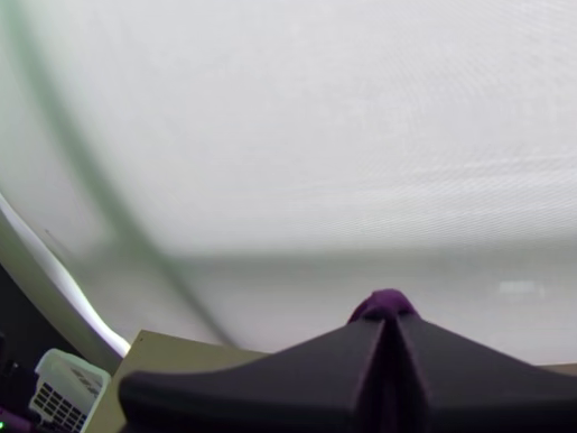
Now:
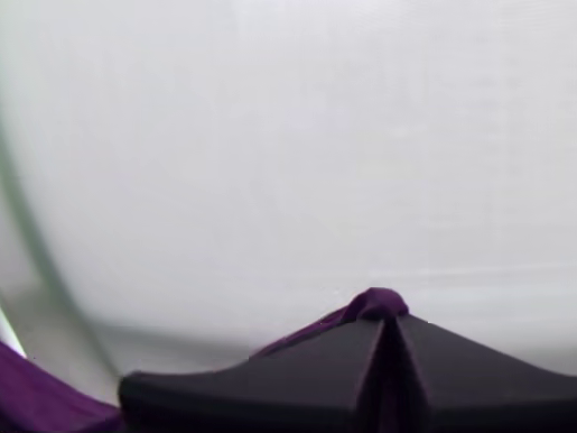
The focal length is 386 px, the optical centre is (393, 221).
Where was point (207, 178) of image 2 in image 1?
[306, 75]
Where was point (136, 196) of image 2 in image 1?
[223, 109]
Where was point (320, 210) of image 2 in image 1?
[429, 91]
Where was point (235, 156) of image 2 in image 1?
[336, 47]
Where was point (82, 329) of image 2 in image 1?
[162, 267]
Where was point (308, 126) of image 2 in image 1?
[413, 9]
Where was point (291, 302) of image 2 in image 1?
[398, 192]
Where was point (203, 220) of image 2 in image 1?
[302, 119]
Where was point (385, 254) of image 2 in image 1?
[495, 131]
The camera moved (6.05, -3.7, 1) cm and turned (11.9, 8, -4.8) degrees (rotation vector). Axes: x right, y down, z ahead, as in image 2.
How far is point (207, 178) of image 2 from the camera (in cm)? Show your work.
Same point in image 1: (306, 75)
Lens distortion: too large to triangulate
Estimated depth ~ 36.4 cm
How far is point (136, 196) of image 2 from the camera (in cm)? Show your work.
Same point in image 1: (223, 109)
Lens distortion: too large to triangulate
Estimated depth ~ 38.6 cm
